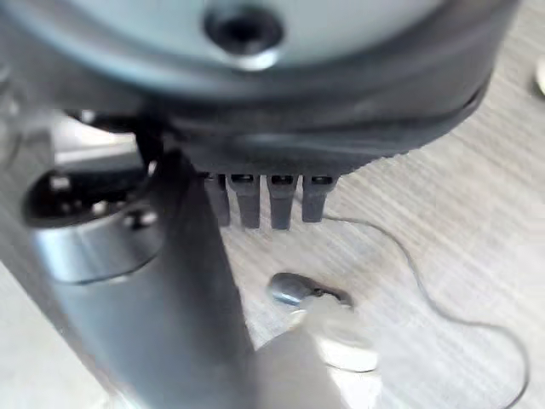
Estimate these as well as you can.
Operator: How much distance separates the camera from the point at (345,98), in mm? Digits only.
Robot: 55
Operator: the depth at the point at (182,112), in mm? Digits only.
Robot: 54
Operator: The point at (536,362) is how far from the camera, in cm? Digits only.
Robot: 56.3
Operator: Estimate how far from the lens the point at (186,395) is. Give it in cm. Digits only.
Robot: 7.6
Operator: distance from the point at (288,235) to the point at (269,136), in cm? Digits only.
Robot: 59.6
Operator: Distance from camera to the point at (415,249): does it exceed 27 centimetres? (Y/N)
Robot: Y
